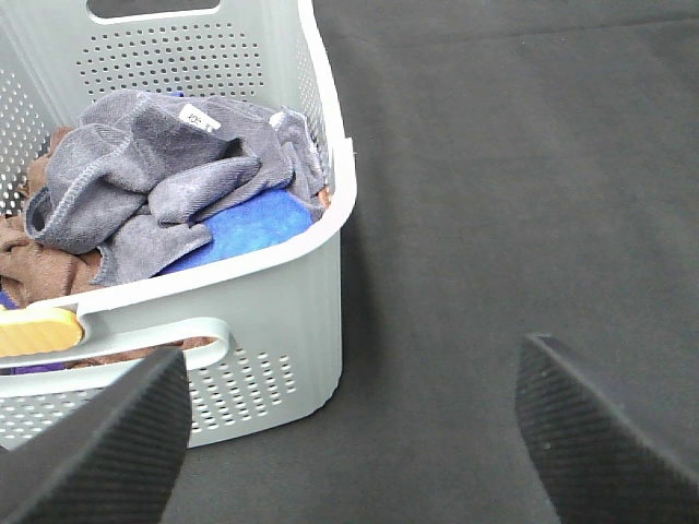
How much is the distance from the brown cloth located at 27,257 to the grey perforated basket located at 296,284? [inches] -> 9.3 inches.
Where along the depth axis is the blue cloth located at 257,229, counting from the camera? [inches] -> 15.7 inches.
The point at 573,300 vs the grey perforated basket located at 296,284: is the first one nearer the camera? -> No.
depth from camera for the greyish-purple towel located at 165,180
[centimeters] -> 40.4 centimeters.
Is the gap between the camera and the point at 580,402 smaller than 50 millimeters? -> No.
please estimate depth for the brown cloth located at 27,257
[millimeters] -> 373 millimeters.
